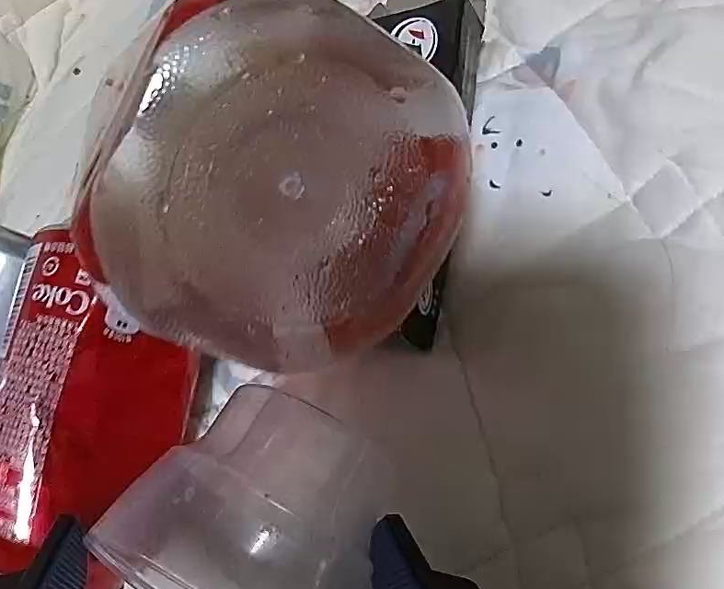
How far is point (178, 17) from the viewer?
7.7 centimetres

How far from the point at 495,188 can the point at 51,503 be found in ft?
0.49

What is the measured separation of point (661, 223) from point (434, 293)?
0.06 m

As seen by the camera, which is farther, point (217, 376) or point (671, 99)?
point (217, 376)

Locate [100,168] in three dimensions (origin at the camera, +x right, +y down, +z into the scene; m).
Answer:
(-0.038, -0.020, 0.077)

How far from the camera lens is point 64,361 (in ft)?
0.45

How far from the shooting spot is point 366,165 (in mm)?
93

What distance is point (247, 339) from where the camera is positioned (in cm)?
9.8

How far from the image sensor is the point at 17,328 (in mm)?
140

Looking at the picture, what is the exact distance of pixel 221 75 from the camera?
0.256 ft

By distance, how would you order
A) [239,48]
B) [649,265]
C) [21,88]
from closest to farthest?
[239,48] → [649,265] → [21,88]

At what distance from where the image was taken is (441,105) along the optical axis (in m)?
0.10

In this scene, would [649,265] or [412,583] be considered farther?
[649,265]

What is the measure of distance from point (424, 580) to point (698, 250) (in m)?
0.10

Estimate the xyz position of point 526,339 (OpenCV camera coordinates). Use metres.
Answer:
(0.041, 0.010, 0.137)

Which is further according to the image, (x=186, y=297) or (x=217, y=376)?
(x=217, y=376)

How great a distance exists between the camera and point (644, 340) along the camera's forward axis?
123 millimetres

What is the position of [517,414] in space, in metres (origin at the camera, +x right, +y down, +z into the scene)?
(0.038, 0.027, 0.131)

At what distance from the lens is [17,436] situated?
0.13 m

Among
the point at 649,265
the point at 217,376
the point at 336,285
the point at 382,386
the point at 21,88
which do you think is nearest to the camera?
the point at 336,285

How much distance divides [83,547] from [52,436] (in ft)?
0.15

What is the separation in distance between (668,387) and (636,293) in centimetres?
2.4
